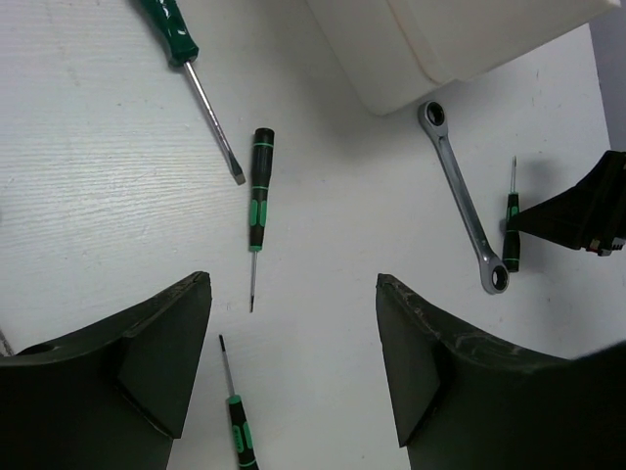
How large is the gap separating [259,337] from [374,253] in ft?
0.447

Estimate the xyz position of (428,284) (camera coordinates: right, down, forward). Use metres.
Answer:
(0.129, 0.048, 0.401)

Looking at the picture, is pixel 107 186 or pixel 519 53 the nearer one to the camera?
pixel 519 53

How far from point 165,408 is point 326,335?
24.6cm

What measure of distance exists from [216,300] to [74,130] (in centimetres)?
15.5

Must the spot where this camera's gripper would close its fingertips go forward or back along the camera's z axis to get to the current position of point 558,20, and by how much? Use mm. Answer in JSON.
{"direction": "forward", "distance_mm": 22}

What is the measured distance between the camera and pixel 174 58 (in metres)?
0.280

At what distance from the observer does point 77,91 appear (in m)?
0.261

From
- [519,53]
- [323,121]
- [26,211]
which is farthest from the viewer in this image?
[323,121]

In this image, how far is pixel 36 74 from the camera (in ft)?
0.823

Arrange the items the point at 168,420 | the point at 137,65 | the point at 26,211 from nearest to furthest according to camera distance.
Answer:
the point at 168,420 → the point at 26,211 → the point at 137,65

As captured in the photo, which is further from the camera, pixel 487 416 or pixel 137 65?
pixel 137 65

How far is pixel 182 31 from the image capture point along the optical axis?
277 mm

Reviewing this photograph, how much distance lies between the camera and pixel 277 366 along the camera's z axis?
316 millimetres

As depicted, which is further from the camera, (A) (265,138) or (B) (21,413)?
(A) (265,138)

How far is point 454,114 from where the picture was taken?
1.434ft

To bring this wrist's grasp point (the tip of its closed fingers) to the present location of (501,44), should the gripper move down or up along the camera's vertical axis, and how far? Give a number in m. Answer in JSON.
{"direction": "up", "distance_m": 0.118}

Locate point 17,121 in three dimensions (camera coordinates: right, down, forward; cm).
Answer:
(-18.6, -7.5, 24.4)

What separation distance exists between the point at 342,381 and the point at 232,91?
268 millimetres

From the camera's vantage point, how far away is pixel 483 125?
46.0 cm

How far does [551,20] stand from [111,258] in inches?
11.27

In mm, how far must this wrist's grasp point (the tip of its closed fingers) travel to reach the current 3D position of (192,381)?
50

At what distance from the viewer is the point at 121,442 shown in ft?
0.264

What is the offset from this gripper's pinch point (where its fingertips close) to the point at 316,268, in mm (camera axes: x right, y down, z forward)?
(15, 10, 190)

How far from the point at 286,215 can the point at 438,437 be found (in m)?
0.261

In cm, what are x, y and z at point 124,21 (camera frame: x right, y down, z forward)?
(-13.3, -15.9, 27.8)

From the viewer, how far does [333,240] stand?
1.147 feet
